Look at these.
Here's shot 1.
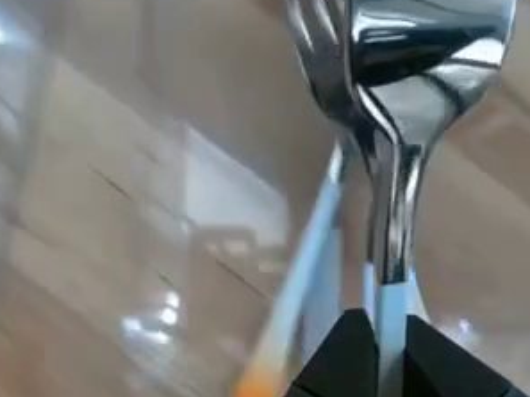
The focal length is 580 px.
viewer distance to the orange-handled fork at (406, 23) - 11 cm.
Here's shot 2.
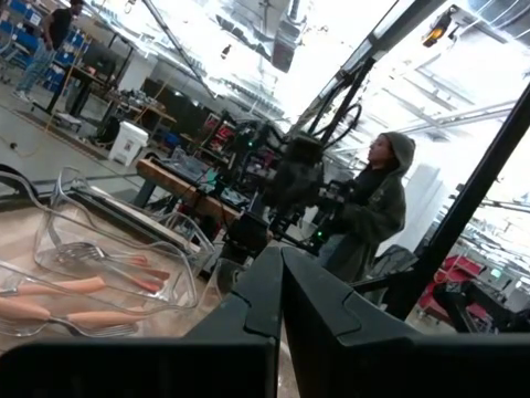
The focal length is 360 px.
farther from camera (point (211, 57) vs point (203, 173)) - Point (211, 57).
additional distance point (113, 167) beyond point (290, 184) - 430 cm.
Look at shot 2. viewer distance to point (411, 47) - 351 cm.
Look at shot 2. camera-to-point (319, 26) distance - 429 cm.
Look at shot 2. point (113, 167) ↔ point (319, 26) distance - 324 cm.
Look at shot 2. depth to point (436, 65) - 376 cm.
